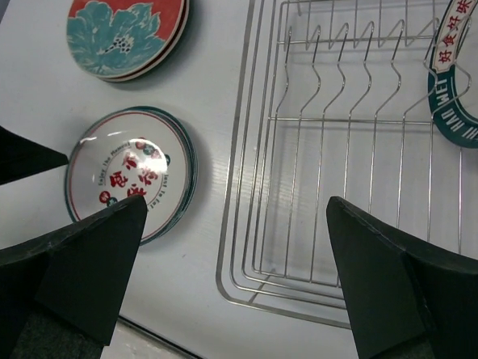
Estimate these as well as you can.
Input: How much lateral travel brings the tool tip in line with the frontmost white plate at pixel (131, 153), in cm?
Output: Should be 16.8 centimetres left.
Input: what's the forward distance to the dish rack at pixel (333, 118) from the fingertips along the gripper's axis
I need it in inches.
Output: Approximately 8.9 inches.
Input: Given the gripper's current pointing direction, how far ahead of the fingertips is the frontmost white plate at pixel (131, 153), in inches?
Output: That'd be 9.1 inches.
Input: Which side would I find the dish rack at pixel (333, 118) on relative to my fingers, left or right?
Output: Should be right.
